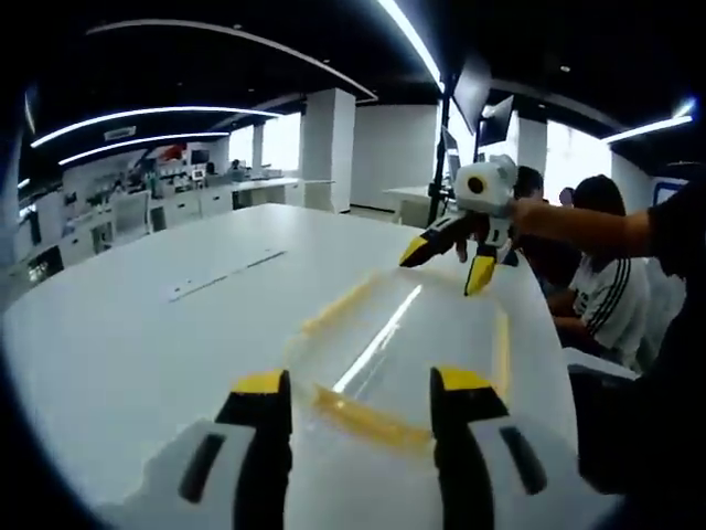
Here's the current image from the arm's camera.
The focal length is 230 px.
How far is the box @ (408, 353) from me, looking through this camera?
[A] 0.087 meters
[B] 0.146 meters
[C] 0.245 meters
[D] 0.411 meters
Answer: [C] 0.245 meters
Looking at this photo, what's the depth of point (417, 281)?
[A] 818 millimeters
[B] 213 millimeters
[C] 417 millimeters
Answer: [C] 417 millimeters
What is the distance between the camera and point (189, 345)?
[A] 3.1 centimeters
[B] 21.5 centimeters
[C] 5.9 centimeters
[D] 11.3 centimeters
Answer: [B] 21.5 centimeters
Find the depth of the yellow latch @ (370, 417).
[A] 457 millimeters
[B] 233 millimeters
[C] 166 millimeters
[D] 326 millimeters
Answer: [C] 166 millimeters
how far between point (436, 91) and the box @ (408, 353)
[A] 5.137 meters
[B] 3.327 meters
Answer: [A] 5.137 meters
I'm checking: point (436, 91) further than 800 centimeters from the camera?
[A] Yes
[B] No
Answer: [B] No
